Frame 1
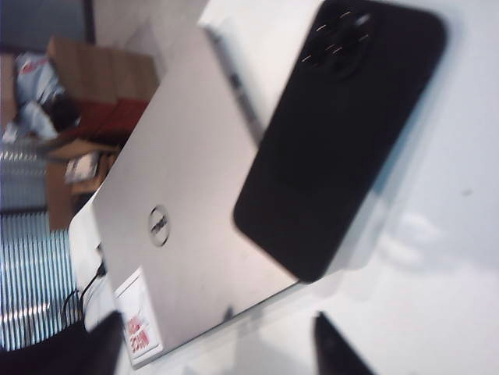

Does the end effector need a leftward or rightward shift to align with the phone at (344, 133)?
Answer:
right
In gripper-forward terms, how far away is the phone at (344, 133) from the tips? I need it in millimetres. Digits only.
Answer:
130
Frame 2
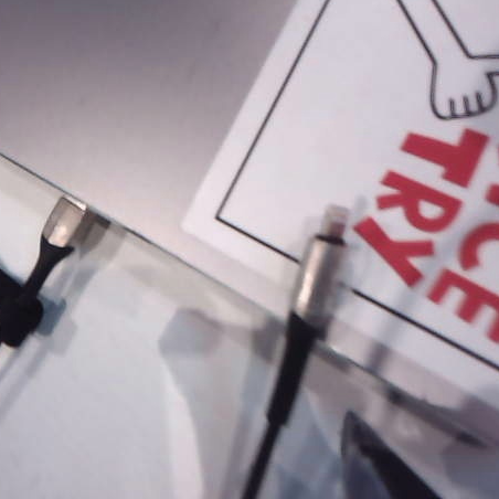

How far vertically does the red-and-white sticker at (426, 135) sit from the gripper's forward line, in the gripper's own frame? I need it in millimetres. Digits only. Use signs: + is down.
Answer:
-44
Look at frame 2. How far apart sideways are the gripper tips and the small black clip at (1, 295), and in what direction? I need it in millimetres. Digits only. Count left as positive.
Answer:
59
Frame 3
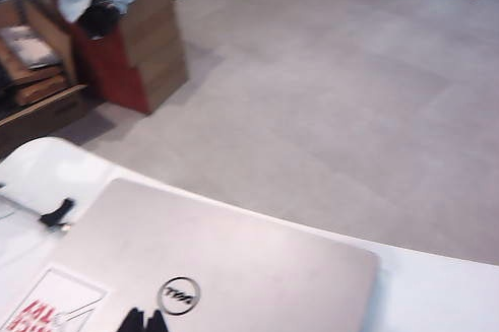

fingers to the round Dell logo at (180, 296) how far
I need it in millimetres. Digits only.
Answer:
363
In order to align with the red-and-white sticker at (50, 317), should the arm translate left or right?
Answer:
left
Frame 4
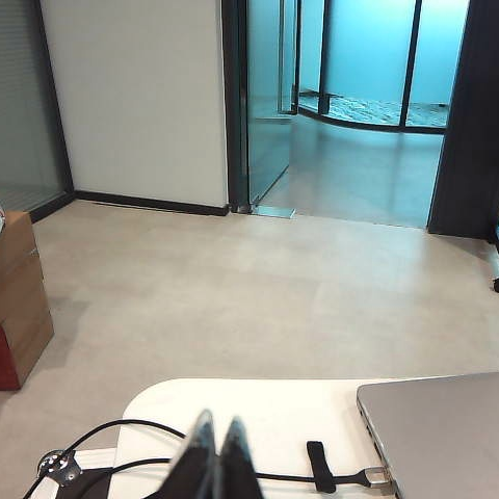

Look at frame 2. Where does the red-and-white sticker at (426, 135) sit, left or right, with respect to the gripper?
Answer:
right
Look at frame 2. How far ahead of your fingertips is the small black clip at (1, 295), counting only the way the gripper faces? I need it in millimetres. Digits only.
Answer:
85
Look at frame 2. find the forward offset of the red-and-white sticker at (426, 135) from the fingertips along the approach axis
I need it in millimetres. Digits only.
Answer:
46
